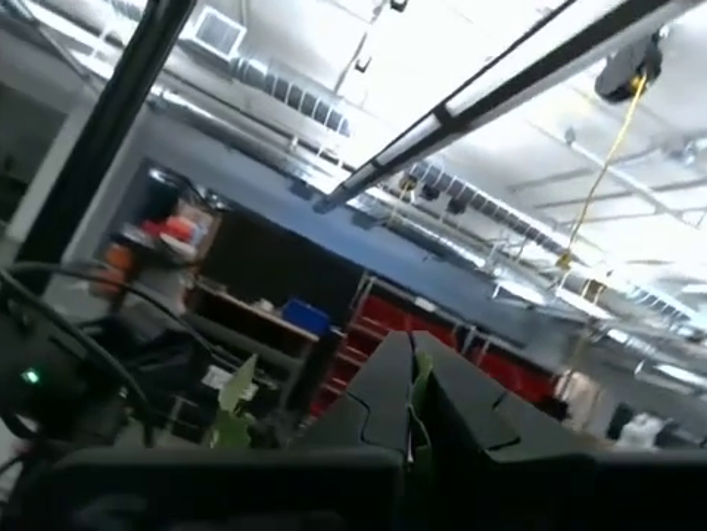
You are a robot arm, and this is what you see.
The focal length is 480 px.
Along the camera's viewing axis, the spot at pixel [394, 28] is 2981 mm out.
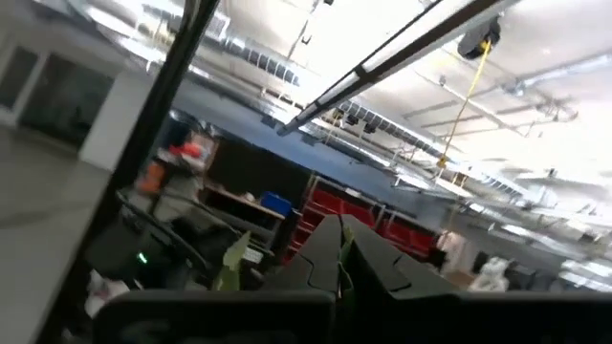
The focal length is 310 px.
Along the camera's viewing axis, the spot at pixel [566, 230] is 4696 mm out.
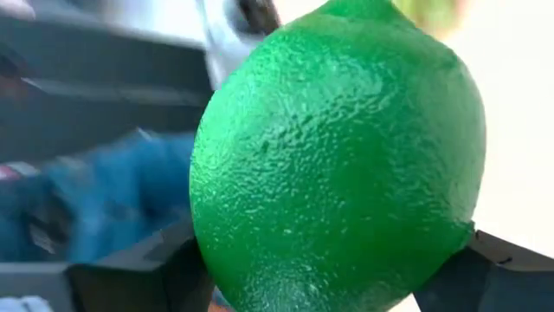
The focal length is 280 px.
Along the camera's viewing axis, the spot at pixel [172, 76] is 2151 mm out.
